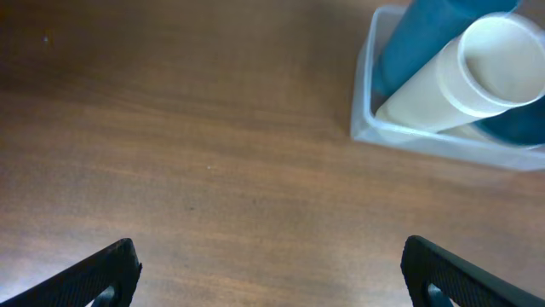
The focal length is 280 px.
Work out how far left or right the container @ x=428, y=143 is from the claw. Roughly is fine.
9 inches right.
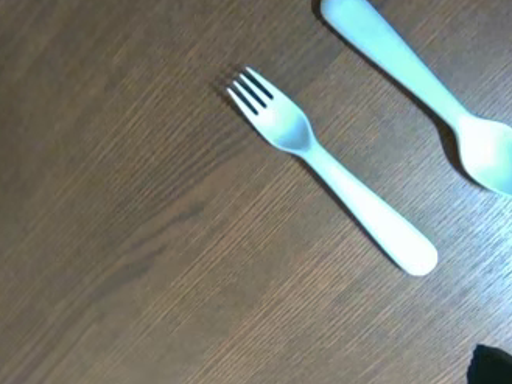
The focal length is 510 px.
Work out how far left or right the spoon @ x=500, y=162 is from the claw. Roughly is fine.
7 inches right.
